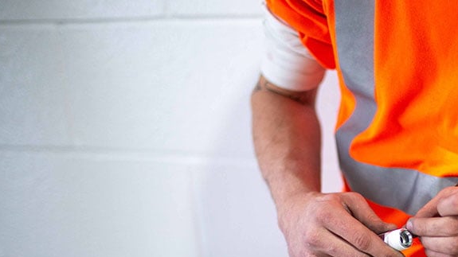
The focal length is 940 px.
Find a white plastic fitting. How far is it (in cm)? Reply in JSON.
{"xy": [397, 239], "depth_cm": 122.9}
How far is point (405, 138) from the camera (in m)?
1.36
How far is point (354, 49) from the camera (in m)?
1.35
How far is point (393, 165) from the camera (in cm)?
139.6
